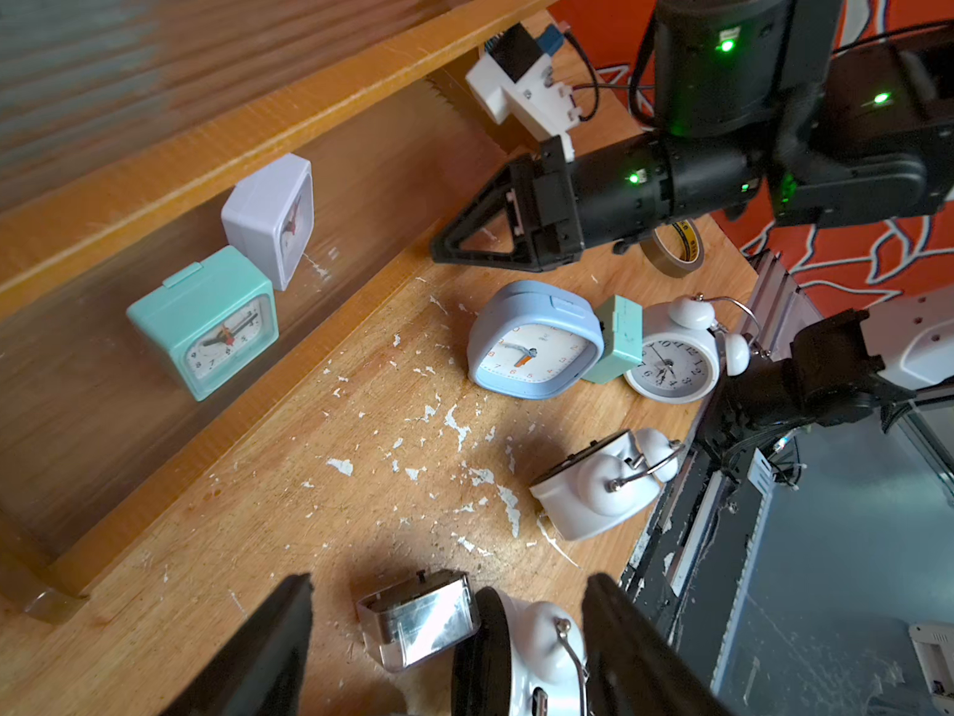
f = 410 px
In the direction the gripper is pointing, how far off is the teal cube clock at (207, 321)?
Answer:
about 5.1 inches
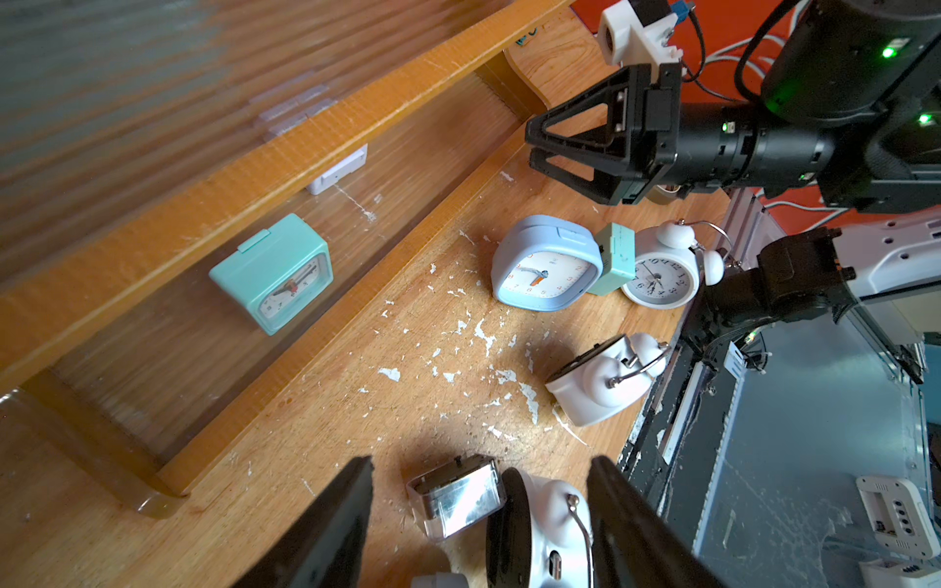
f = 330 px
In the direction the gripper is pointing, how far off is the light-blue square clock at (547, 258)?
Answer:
about 8.4 inches
